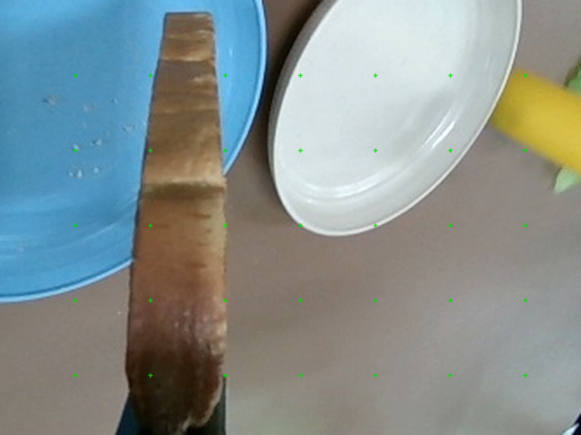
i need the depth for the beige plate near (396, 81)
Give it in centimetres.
43.4
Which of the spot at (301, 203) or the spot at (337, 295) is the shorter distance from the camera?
spot at (301, 203)
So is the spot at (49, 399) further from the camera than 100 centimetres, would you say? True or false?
false
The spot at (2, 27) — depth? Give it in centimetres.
25.2
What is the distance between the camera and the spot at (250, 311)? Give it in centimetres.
48.3
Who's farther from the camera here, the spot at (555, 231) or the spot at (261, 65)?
spot at (555, 231)
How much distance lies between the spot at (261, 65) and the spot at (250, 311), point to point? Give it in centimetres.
21.6
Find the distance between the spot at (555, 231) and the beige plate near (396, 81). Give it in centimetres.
41.0
